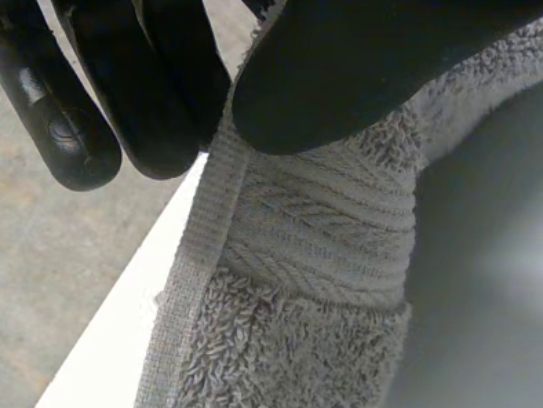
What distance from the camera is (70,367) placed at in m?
0.58

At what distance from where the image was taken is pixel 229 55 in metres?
0.65

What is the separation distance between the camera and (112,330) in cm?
54.4

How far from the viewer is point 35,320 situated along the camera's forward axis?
23.37 inches

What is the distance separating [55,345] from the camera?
606mm

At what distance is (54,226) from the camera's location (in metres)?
0.59

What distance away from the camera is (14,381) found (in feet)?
1.94

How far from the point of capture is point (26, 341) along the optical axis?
593mm

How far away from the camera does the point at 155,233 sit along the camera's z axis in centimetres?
61.2

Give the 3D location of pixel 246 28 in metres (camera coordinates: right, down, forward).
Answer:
(-0.031, -0.214, 0.650)
